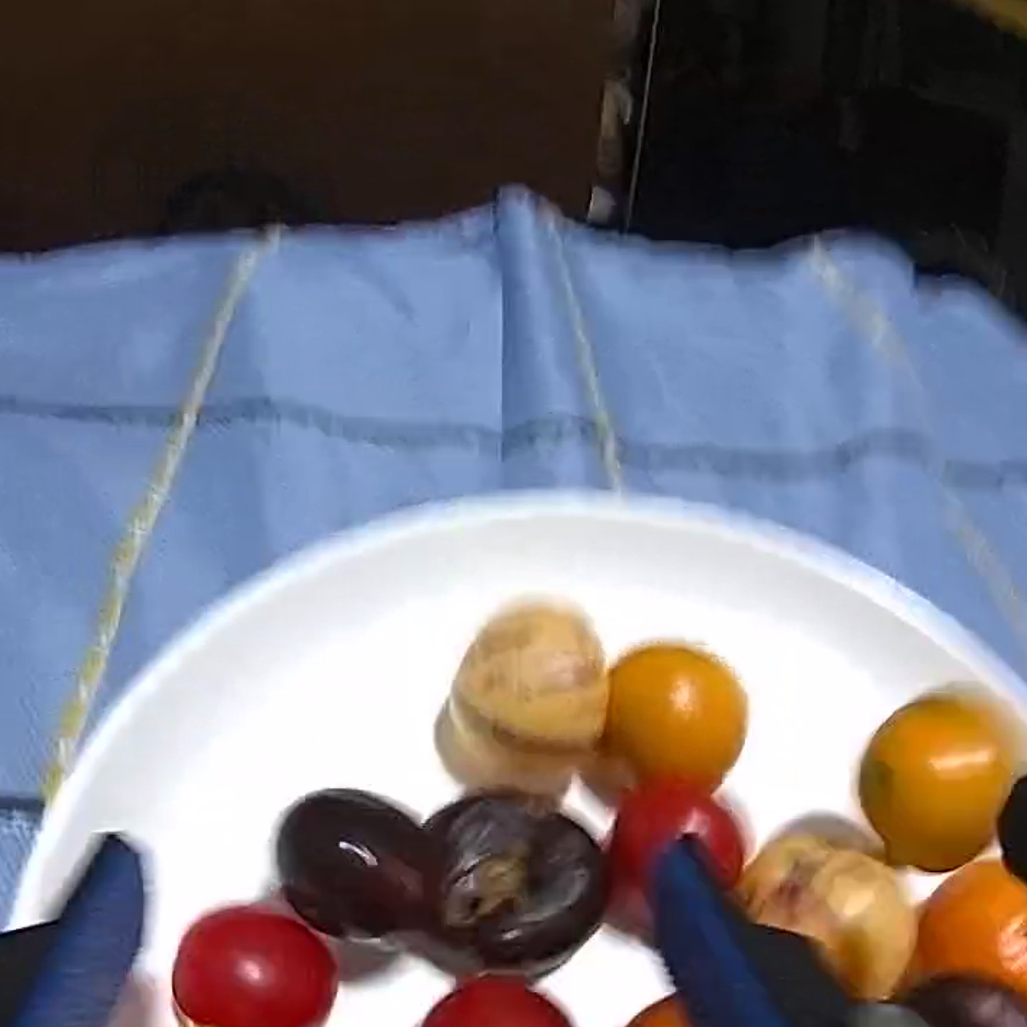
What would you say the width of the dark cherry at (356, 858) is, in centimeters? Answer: 2.9cm
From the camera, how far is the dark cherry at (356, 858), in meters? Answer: 0.154m
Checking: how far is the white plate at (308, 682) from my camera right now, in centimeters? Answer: 20.1cm
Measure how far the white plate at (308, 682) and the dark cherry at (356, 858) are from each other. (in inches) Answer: 2.2in
